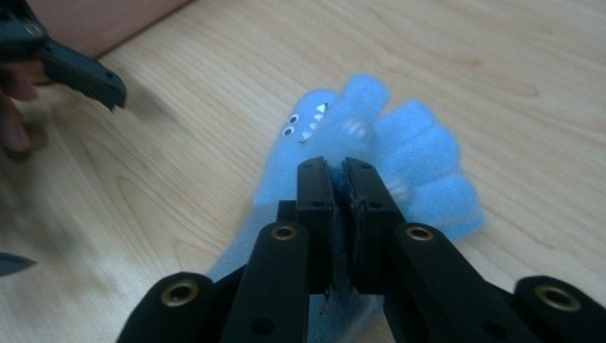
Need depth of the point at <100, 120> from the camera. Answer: 8.3 inches.
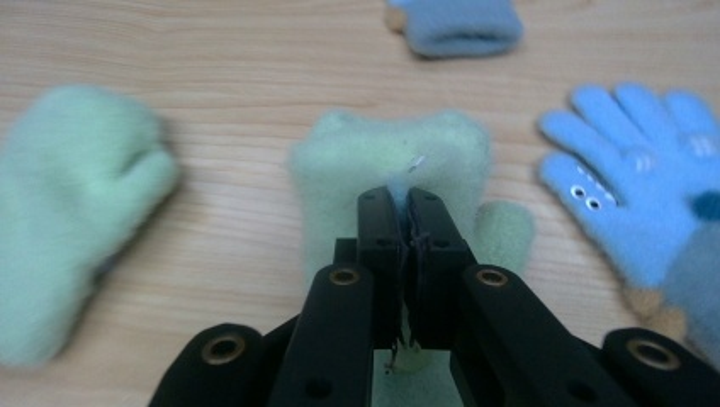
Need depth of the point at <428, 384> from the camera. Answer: 4.0 inches.
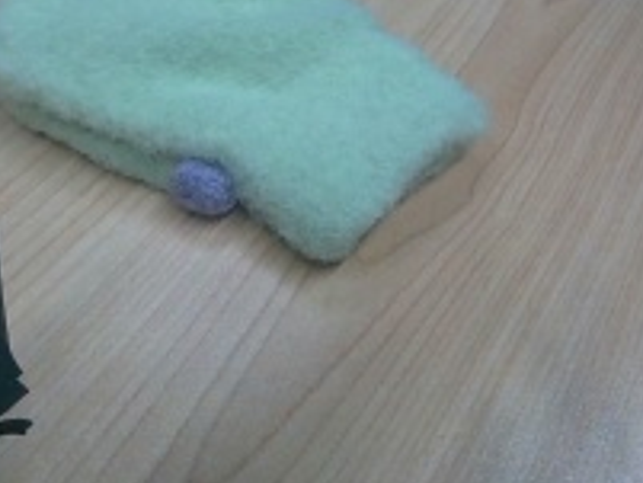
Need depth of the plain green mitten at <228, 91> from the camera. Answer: 6.1 inches.
